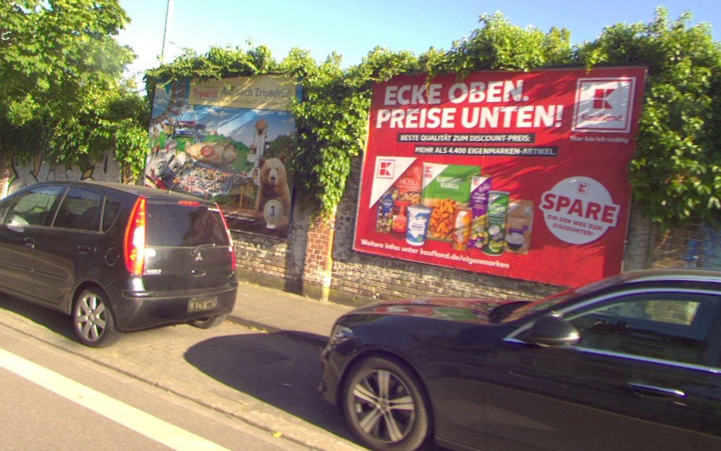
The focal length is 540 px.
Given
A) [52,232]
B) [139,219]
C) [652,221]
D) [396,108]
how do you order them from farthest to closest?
1. [396,108]
2. [652,221]
3. [52,232]
4. [139,219]

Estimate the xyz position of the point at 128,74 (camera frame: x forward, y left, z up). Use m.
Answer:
(9.68, 4.20, 2.63)

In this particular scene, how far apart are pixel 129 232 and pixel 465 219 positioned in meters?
4.22

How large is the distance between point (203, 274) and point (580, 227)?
443 cm

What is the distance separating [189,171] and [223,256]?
4.52m

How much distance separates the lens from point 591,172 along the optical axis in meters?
6.61

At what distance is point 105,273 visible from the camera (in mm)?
5064

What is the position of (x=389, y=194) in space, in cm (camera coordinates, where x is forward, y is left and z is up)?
(787, -41, 42)

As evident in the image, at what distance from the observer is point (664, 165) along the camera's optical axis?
6050 millimetres

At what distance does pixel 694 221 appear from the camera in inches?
239

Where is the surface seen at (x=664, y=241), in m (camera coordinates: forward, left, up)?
(6.18, -3.37, -0.17)

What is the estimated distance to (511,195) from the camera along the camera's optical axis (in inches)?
277

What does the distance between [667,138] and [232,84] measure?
261 inches

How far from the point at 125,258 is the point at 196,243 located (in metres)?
0.83

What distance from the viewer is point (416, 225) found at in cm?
766

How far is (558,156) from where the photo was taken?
6.76m

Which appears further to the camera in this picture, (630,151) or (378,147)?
(378,147)

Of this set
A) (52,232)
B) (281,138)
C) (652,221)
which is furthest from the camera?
(281,138)

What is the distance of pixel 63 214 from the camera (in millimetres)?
5588

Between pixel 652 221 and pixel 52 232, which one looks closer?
pixel 52 232

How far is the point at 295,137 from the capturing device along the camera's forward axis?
8560 millimetres

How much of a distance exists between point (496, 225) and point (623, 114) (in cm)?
192
